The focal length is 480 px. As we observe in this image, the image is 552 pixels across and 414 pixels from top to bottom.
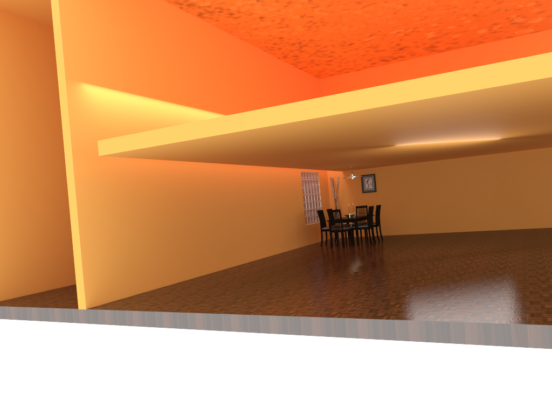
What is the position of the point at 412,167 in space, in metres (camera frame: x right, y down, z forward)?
(3.30, -0.94, 11.55)

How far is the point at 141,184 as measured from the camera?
6.44 m

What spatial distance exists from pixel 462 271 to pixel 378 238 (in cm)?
471

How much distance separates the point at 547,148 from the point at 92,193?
9.26 metres

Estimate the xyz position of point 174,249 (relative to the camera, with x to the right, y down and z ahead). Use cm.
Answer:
(-147, 61, 694)

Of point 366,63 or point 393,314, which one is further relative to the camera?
point 366,63

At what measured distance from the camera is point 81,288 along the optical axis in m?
5.51

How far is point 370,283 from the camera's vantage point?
218 inches

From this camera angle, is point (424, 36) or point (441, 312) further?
point (424, 36)

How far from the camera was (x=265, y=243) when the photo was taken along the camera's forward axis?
9338 millimetres

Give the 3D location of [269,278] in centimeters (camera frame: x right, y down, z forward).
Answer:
(-8, 99, 655)

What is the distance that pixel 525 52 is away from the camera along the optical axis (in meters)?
10.3

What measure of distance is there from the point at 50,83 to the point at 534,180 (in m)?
9.71

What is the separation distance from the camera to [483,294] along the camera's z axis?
447 cm

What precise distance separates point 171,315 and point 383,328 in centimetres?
220

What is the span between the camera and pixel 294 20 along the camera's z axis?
27.4 feet

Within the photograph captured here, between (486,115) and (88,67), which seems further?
(88,67)

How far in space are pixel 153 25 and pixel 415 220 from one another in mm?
7547

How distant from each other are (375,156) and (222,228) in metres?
3.02

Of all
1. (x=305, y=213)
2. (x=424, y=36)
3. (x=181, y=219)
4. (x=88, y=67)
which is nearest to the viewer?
(x=88, y=67)

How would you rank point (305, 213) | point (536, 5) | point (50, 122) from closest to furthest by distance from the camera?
point (50, 122) < point (536, 5) < point (305, 213)

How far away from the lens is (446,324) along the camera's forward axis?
3665 mm

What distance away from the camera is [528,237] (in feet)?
28.6
